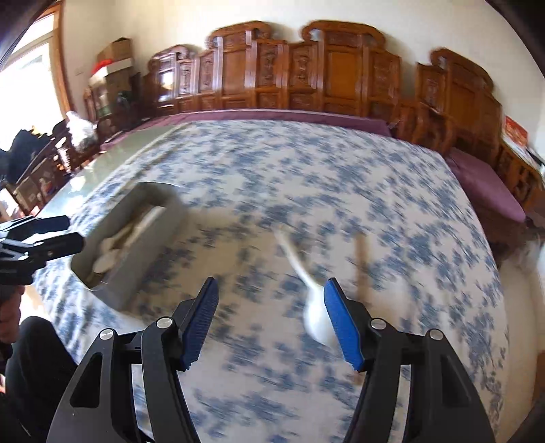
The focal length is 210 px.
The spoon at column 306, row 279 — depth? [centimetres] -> It's 23.6cm away.
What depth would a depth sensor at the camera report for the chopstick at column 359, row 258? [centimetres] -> 25.7cm.
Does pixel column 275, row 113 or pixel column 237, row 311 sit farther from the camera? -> That's pixel column 275, row 113.
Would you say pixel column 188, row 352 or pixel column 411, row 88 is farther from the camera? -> Pixel column 411, row 88 is deeper.
